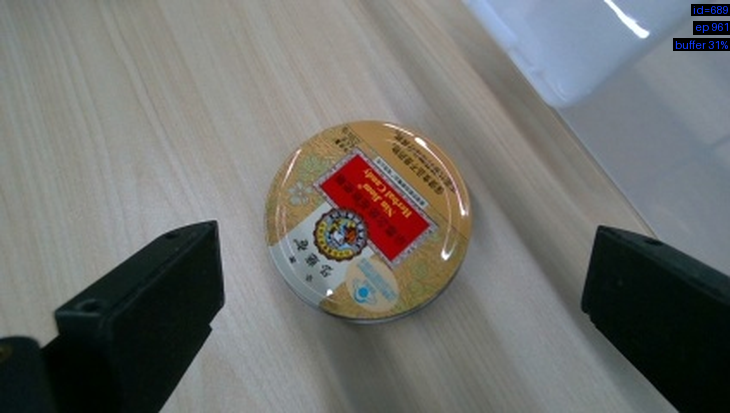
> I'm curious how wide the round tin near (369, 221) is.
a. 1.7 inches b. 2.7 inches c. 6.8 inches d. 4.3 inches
b. 2.7 inches
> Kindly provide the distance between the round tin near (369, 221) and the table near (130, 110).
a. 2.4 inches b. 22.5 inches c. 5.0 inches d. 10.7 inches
c. 5.0 inches
